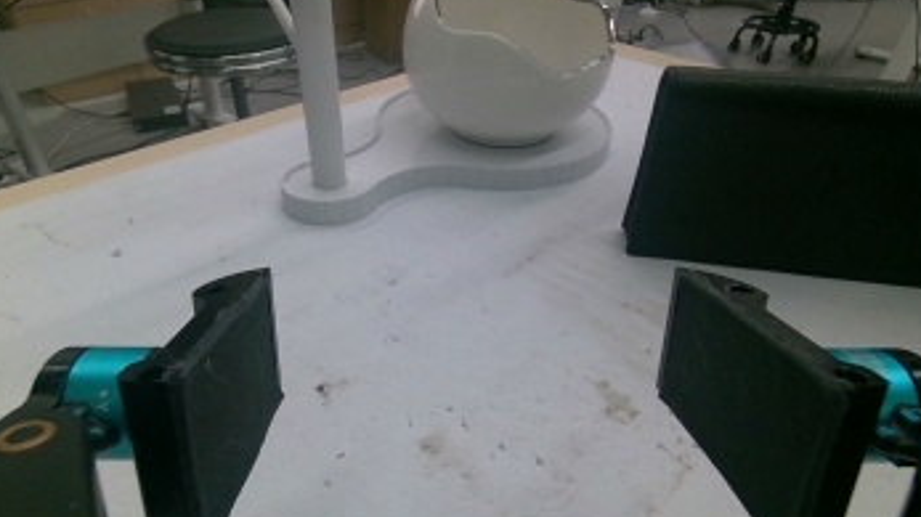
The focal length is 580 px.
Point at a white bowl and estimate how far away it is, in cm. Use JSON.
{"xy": [508, 80], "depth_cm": 33.0}
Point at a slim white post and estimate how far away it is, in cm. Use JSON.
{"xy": [311, 30], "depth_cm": 28.5}
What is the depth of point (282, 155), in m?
0.401
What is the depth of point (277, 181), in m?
0.371
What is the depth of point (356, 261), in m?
0.302
